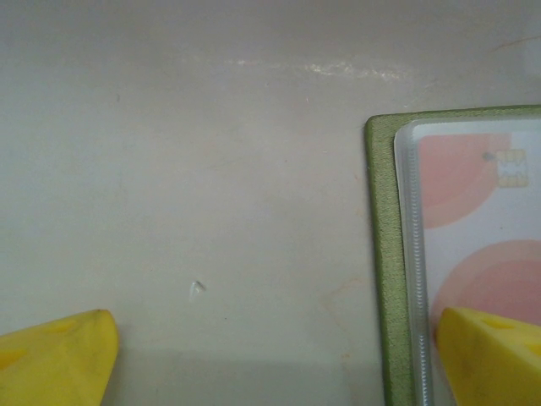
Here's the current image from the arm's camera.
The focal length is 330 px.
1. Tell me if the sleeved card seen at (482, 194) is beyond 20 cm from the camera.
no
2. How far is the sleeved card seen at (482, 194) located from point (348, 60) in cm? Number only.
6.1
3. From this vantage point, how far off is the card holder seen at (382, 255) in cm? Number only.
10.5
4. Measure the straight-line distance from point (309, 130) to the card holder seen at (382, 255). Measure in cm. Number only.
4.6
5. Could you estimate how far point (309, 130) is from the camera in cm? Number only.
10.8
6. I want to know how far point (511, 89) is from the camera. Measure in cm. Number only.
11.1
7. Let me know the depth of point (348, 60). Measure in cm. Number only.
11.1
